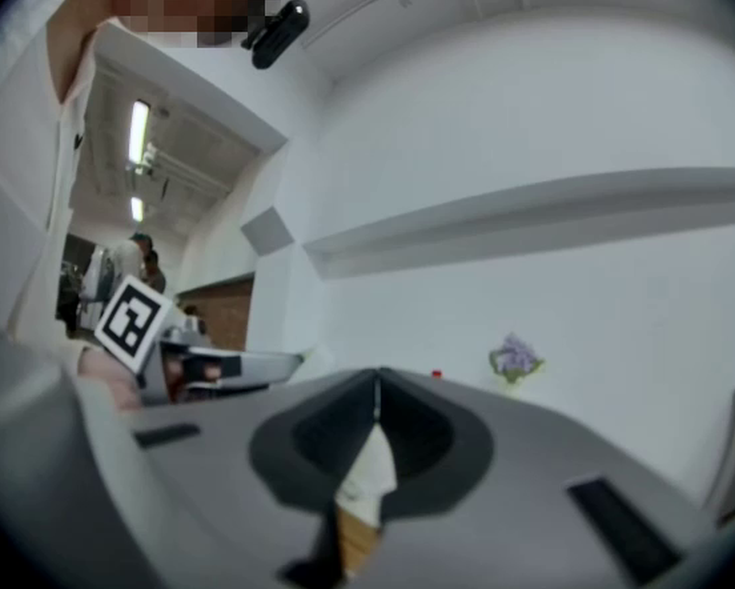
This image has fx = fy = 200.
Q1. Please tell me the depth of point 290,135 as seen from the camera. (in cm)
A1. 95.3 centimetres

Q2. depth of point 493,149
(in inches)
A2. 18.7 inches

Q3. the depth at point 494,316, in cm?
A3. 56.9 centimetres

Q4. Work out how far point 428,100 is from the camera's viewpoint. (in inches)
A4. 25.4 inches

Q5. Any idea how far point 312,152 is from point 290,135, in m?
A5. 0.173 metres

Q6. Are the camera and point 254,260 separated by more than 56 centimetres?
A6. Yep

